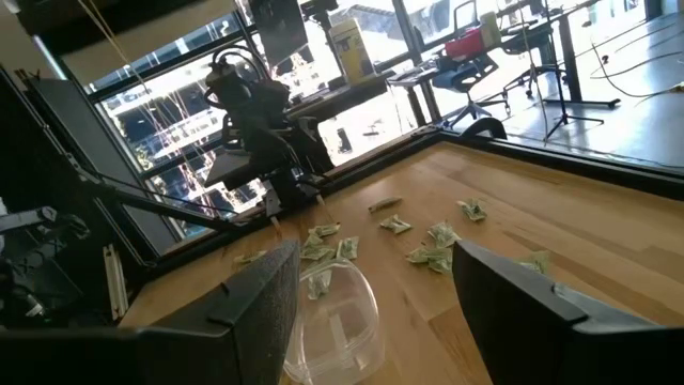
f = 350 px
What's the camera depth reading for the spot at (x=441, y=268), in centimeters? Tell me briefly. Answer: Measured from the camera, the spot at (x=441, y=268) is 38.7 cm away.
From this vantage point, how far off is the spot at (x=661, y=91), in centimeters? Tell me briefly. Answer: The camera is separated from the spot at (x=661, y=91) by 265.9 cm.
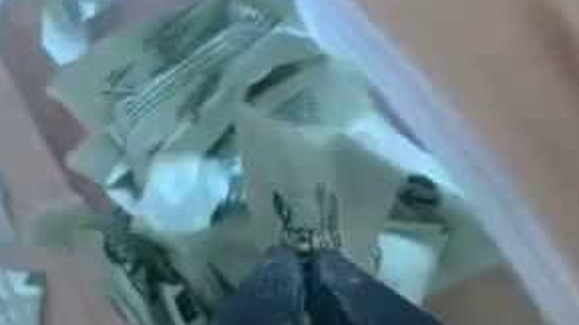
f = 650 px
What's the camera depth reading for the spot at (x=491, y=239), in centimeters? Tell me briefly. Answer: Measured from the camera, the spot at (x=491, y=239) is 12.8 cm away.
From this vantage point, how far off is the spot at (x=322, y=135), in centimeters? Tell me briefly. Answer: The camera is separated from the spot at (x=322, y=135) by 13.0 cm.
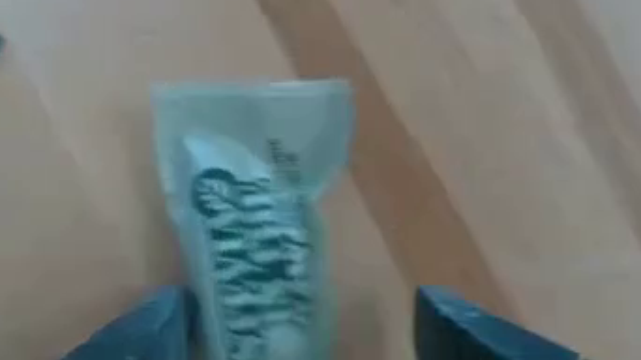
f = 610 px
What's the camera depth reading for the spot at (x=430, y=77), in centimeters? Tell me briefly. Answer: Measured from the camera, the spot at (x=430, y=77) is 11.8 cm away.
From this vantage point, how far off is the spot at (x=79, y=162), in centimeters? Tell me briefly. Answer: The camera is separated from the spot at (x=79, y=162) by 10.7 cm.
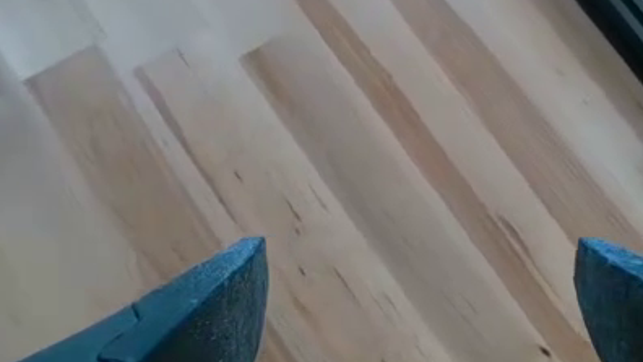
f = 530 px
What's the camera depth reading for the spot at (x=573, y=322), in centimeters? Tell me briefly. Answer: Measured from the camera, the spot at (x=573, y=322) is 25.6 cm away.
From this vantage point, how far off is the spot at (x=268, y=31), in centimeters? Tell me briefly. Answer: The camera is separated from the spot at (x=268, y=31) by 27.8 cm.
